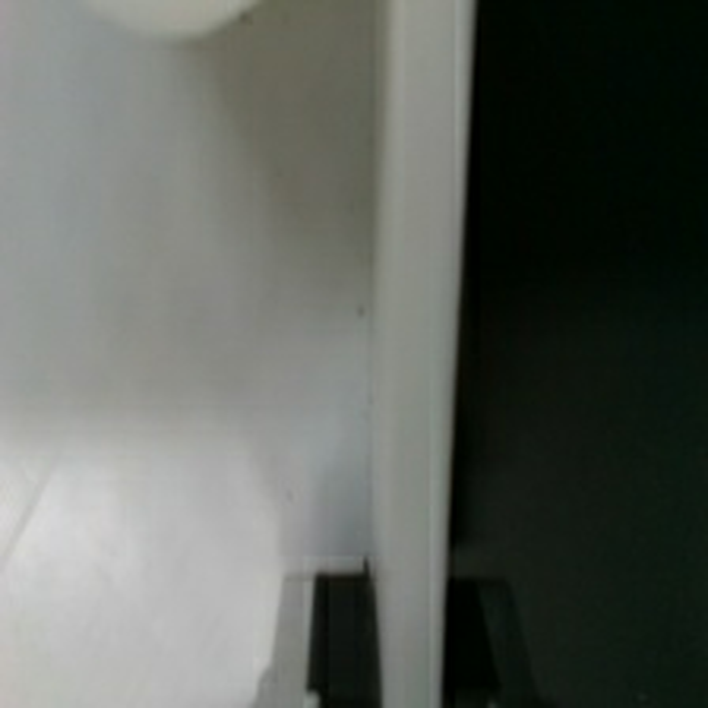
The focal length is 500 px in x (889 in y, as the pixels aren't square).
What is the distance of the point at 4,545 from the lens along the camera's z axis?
12.1 cm

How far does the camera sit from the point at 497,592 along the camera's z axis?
0.10 meters

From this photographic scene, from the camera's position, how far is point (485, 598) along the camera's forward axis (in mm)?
100
